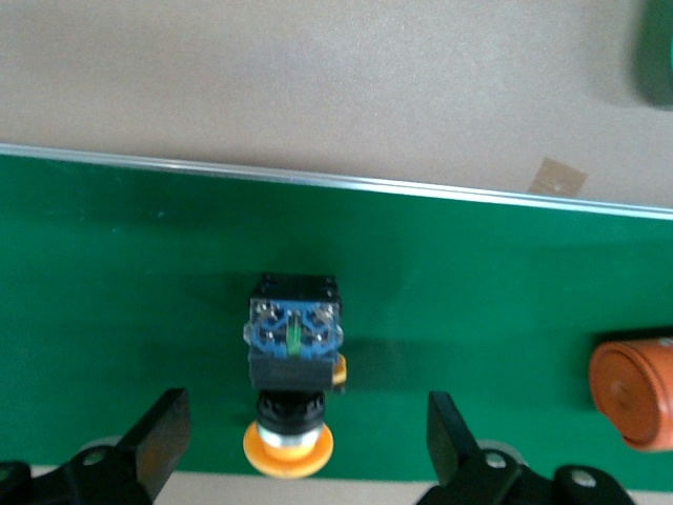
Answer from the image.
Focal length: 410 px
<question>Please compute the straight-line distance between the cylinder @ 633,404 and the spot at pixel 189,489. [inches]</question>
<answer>Approximately 11.0 in</answer>
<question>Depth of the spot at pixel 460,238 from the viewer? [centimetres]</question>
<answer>Approximately 17.0 cm</answer>
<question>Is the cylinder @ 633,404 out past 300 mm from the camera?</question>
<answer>No</answer>
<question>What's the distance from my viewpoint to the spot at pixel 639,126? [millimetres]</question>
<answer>Approximately 224 mm</answer>
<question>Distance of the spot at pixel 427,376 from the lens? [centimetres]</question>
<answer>Approximately 19.3 cm</answer>
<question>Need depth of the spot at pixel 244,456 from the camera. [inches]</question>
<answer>Approximately 8.2 in</answer>
